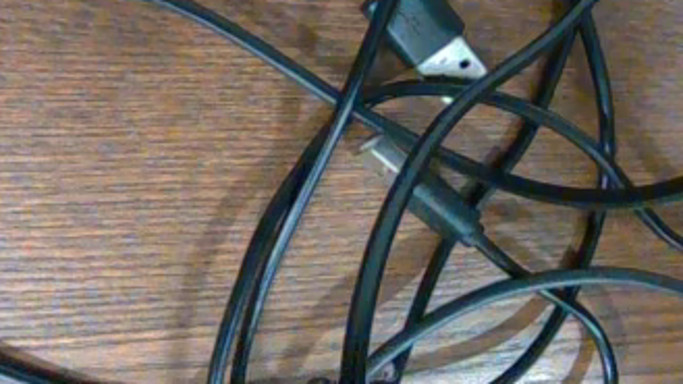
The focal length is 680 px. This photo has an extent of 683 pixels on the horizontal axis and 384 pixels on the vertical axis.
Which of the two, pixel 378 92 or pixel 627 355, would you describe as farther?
pixel 627 355

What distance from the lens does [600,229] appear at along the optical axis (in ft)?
0.542

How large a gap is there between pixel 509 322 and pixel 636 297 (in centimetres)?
3.5

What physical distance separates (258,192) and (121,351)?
0.048m

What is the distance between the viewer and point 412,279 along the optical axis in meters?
0.161

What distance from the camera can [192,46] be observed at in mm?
143

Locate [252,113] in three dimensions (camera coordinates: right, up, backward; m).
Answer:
(-0.019, 0.017, -0.147)

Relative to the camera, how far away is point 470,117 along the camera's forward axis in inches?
6.09

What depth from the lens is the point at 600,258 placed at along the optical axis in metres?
0.167

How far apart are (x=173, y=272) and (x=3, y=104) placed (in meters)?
0.050

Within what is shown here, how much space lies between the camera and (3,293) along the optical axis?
14.8 centimetres

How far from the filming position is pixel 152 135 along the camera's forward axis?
14.5 centimetres

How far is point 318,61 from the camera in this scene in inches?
5.79

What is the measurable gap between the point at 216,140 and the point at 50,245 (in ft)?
0.138

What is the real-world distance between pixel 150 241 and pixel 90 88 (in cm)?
3.5

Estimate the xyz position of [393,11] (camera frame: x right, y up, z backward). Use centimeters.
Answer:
(1.1, 3.8, -14.1)

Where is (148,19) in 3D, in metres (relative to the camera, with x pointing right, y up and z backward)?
(-0.040, 0.036, -0.140)

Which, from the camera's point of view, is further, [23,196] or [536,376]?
[536,376]

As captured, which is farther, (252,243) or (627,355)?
(627,355)

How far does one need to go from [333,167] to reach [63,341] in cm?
7.1

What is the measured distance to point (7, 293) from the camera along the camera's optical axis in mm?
148
